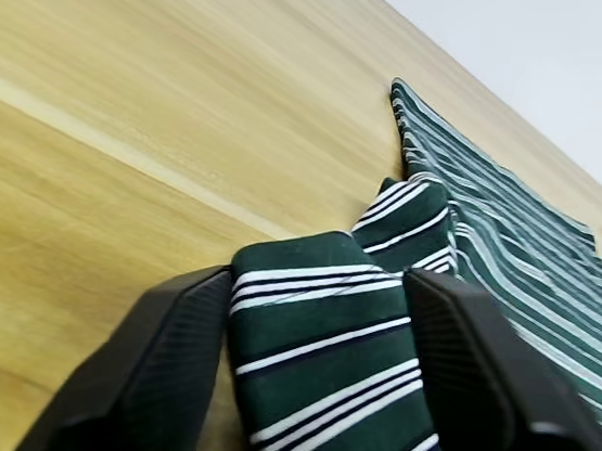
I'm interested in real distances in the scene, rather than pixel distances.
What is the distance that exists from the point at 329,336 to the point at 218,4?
22.7 cm

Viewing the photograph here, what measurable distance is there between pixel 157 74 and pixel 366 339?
0.140 meters

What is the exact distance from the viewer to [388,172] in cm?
21.4

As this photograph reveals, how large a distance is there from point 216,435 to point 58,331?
0.043 metres

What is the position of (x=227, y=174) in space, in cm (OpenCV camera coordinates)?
(-2.9, -2.0, 13.3)

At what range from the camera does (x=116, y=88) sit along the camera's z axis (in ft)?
0.422

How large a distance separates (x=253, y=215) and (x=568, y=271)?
0.285 meters

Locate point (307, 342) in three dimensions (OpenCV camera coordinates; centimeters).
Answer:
(0.2, 3.6, 10.0)

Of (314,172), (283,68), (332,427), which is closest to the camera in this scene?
(332,427)

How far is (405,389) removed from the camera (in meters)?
0.104

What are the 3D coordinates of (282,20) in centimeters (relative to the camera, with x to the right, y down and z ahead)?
(-1.5, -16.5, 27.5)

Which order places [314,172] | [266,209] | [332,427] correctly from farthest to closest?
[314,172]
[266,209]
[332,427]

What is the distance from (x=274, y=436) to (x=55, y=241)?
75 millimetres

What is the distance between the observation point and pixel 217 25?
0.207 m

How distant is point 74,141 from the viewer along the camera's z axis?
10.4 cm

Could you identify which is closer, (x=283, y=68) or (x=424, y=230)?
(x=424, y=230)

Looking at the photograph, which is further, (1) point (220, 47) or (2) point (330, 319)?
(1) point (220, 47)

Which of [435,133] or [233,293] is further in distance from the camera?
[435,133]

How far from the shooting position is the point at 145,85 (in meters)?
0.139

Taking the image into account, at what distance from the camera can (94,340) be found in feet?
0.251

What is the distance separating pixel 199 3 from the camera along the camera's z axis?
0.210m

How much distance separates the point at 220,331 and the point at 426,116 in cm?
29.4

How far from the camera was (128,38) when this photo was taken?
15.2cm
